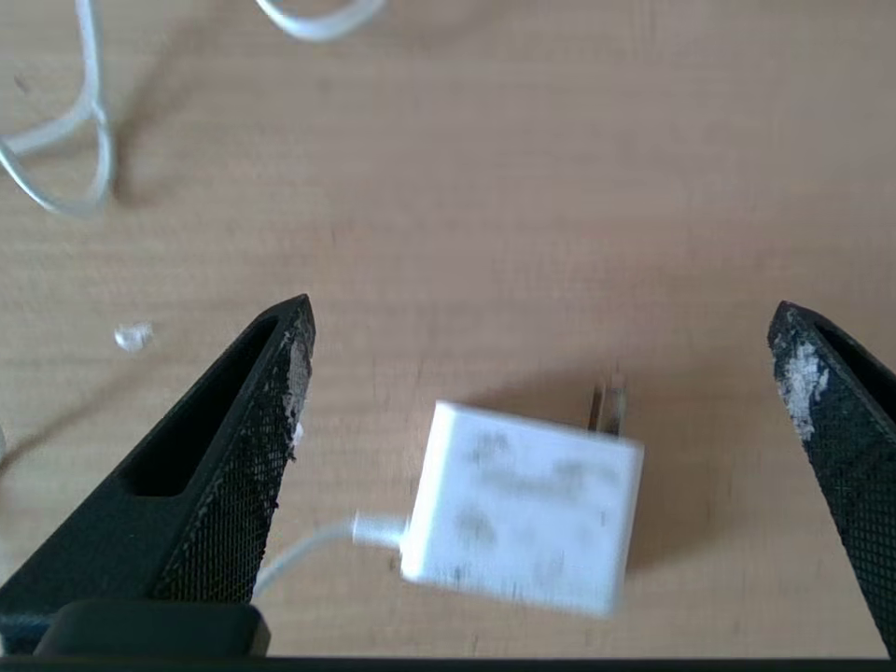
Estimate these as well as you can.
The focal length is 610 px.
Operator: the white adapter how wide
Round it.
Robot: About 5 cm
